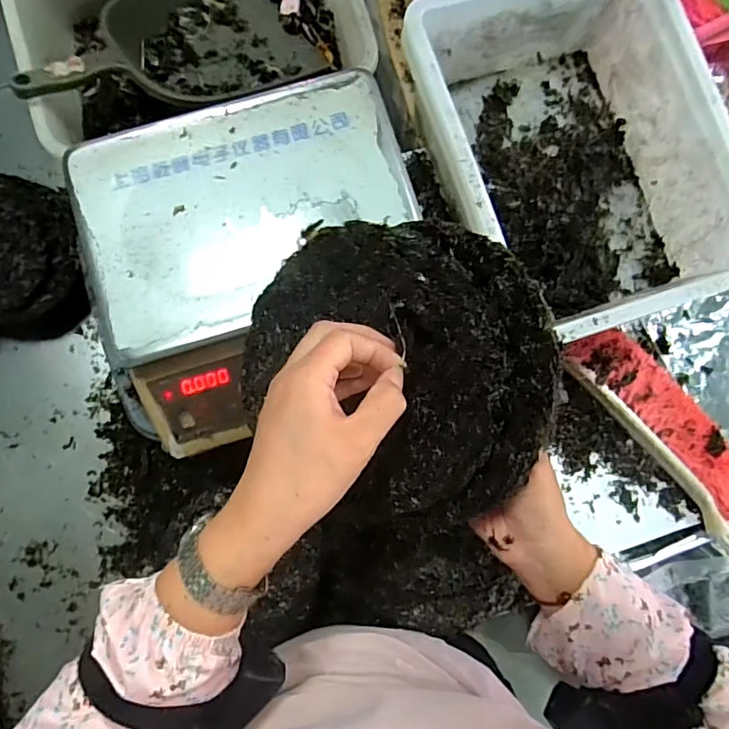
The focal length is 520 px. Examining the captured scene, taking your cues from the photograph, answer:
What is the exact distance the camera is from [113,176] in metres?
0.511

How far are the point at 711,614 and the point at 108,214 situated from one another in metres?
0.795

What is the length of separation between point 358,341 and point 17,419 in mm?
689

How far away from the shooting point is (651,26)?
0.584 meters

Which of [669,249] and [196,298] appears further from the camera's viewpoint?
[669,249]

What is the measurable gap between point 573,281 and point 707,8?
1.266 ft

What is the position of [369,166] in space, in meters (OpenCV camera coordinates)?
(0.003, -0.196, 0.521)

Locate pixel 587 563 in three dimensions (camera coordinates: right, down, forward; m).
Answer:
(0.151, 0.136, 0.353)

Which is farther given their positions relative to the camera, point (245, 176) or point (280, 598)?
point (280, 598)

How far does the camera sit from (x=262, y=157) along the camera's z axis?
1.706 ft

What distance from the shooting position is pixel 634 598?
347 mm

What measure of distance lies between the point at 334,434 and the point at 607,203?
0.519 meters

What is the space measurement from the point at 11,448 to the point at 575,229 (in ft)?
2.709

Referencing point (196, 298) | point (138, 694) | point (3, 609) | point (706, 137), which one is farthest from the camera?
point (3, 609)

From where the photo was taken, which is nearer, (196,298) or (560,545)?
(560,545)

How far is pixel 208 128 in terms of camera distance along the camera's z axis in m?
0.522

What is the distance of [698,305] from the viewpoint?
0.647m

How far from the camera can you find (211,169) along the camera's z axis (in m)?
0.520

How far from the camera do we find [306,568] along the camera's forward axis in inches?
26.19

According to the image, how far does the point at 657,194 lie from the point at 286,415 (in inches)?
22.47

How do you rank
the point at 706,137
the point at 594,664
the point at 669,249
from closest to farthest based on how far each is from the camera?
the point at 594,664 → the point at 706,137 → the point at 669,249

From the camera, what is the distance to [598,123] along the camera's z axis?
2.133 ft

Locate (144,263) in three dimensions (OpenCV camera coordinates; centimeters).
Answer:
(-21.6, -9.8, 50.1)
